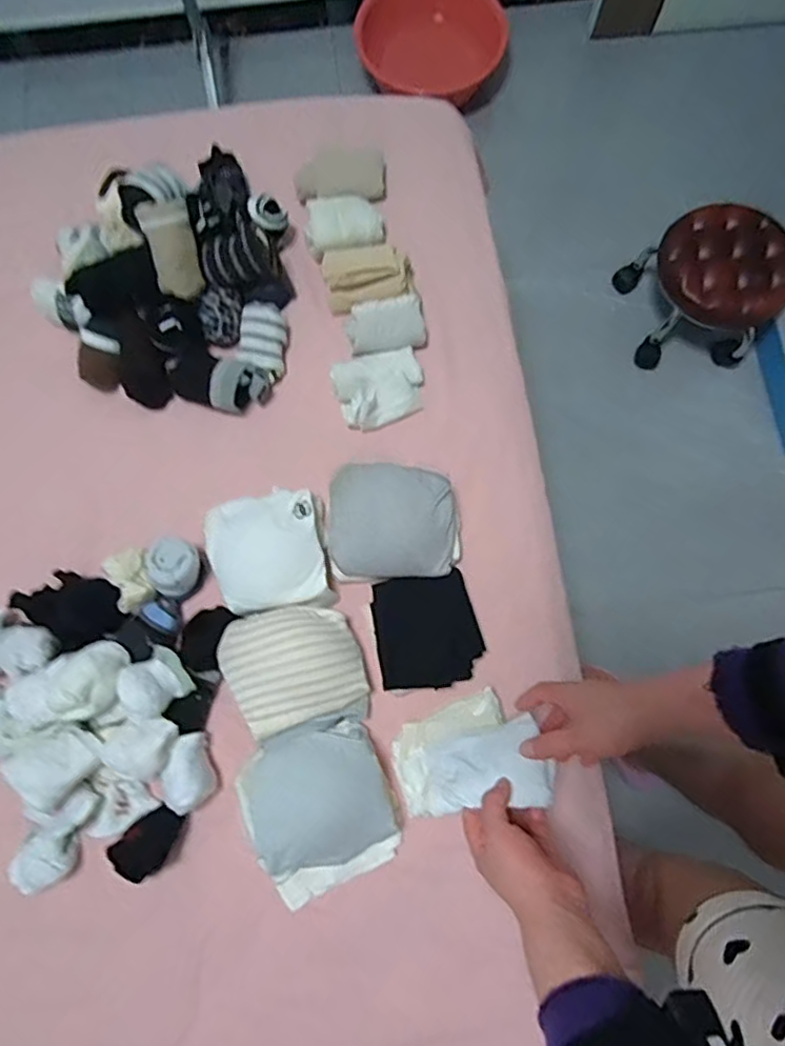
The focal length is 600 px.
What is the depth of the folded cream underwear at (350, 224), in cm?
79.2
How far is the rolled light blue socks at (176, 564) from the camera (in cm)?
68.6
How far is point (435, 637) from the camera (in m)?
0.67
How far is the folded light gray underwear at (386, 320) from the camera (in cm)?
76.0
